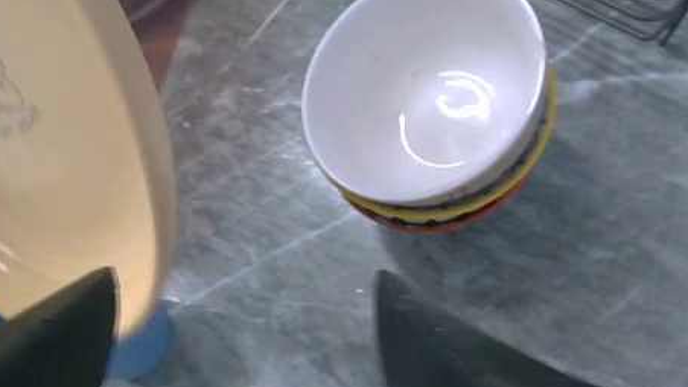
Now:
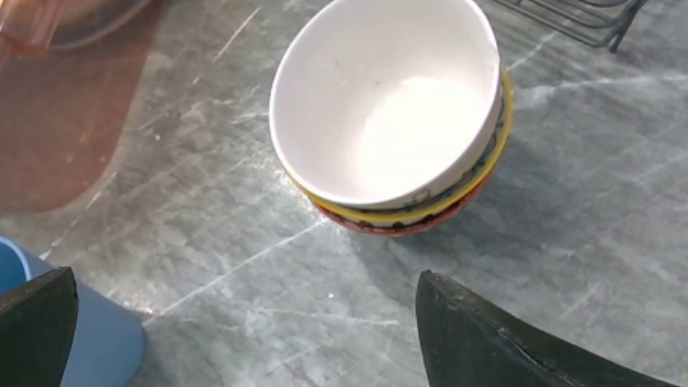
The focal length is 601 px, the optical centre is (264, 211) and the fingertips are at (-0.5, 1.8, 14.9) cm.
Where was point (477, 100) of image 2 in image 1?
[520, 96]
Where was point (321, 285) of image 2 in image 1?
[350, 280]
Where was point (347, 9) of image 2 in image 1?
out of view
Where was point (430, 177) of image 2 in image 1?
[468, 176]
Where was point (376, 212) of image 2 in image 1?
[409, 209]
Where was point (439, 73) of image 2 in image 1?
[480, 67]
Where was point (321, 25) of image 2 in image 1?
[358, 13]
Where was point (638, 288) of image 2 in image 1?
[681, 294]
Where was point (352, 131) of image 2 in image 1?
[386, 124]
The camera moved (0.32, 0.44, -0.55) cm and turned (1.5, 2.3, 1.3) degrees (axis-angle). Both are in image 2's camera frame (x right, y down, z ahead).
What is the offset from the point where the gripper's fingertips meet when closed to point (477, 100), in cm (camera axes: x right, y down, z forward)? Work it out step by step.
Match in image 1: (520, 96)
Lens distortion: small
Without the rotation = (520, 96) rotated by (-1.5, -2.3, -1.3) degrees = (488, 109)
Disparity in x = 488 - 477 = 11 px
Pixels from centre = 488 - 264 = 224 px
Depth = (focal length * move right - pixels from centre * move ahead) / disparity = (601 * 0.32 - 224 * (-0.55)) / 11 = (192.32 - (-123.2)) / 11 = 315.52 / 11 = 28.7 cm
Right of the camera = (x - centre x) * depth / focal length = (477 - 264) * 28.7 / 601 = 10.2 cm
Down from the camera = (y - centre y) * depth / focal length = (100 - 211) * 28.7 / 601 = -5.3 cm
From the fingertips = (right, down, depth) - fingertips = (10.2, -5.3, 28.7) - (-0.5, 1.8, 14.9) = (10.7, -7.1, 13.8) cm
Between the fingers? no
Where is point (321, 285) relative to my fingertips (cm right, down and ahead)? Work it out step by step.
Match in image 1: (350, 280)
Lens distortion: small
Without the rotation = (350, 280) rotated by (-1.5, -2.3, -1.3) degrees = (327, 294)
Disparity in y = 294 - 285 = 9 px, too small to triangulate
Estimated depth: about 38.7 cm
Right of the camera = (x - centre x) * depth / focal length = (321 - 264) * 38.7 / 601 = 3.7 cm
Down from the camera = (y - centre y) * depth / focal length = (285 - 211) * 38.7 / 601 = 4.8 cm
From the fingertips = (right, down, depth) - fingertips = (3.7, 4.8, 38.7) - (-0.5, 1.8, 14.9) = (4.2, 3.0, 23.8) cm
Between the fingers? no
